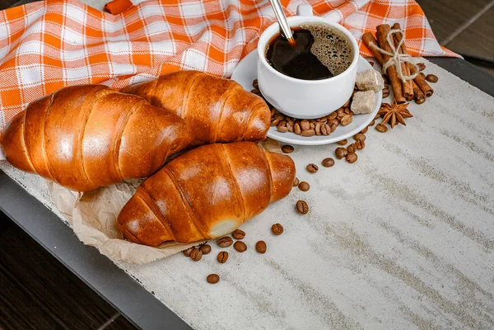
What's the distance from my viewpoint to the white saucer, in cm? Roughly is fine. ~78 centimeters
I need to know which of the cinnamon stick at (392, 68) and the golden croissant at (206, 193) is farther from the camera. the cinnamon stick
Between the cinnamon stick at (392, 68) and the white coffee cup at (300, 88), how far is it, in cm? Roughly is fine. ~13 centimeters
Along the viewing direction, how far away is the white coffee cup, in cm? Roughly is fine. ~75 centimeters
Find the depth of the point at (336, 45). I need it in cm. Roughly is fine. ~79 centimeters
